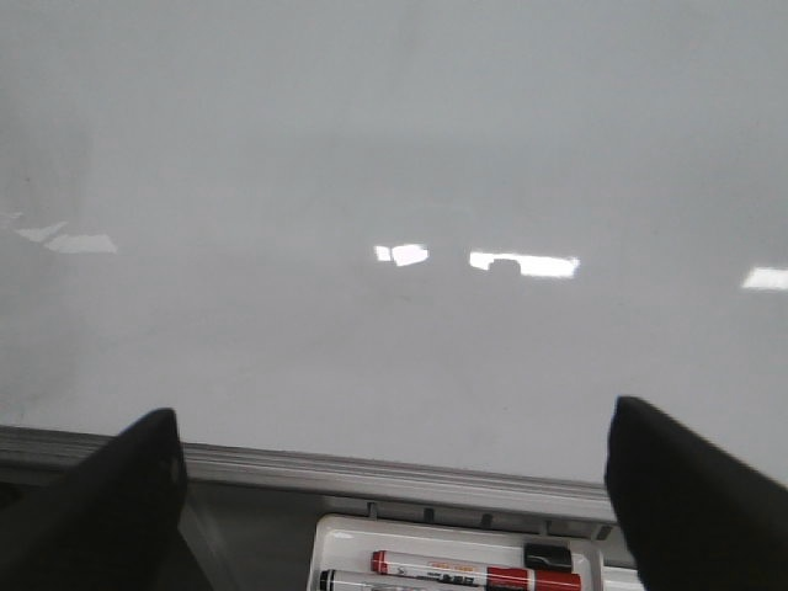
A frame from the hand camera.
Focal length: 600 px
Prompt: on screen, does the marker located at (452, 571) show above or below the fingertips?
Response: below

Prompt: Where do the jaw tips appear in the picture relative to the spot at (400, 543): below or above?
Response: above

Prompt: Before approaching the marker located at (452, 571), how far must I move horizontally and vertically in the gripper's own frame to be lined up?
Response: right 0.039m; down 0.262m

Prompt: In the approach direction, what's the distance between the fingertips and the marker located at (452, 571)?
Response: 0.222m

